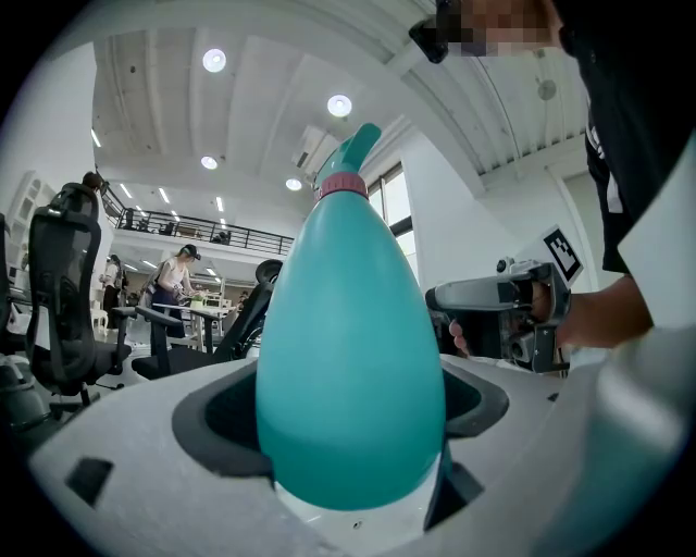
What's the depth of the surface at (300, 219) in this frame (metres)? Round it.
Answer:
5.71m
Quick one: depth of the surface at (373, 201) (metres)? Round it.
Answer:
2.94m
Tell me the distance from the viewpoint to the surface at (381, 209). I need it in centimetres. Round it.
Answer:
277cm
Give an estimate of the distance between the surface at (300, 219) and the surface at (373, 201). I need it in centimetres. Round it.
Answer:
362cm
